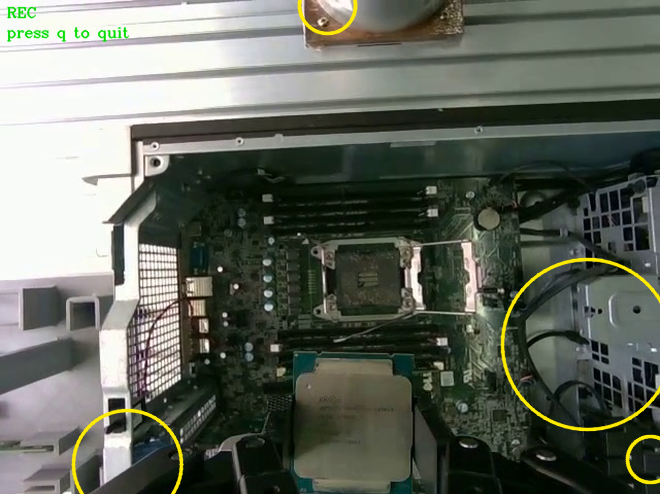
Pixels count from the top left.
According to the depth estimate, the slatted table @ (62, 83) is 41.7 cm from the camera.
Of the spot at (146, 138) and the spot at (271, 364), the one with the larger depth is the spot at (271, 364).
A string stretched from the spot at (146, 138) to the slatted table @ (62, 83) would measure 26.9 cm.
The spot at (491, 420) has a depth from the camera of 37.2 cm.
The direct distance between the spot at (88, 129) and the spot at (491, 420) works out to 48.5 cm.
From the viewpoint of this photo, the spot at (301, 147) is 23.7 cm away.
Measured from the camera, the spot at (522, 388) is 37.3 cm away.
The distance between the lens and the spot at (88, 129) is 41.5 cm.
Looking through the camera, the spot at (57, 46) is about 41.9 cm away.
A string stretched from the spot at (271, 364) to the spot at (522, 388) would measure 23.1 cm.
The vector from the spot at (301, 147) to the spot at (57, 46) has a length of 35.7 cm.
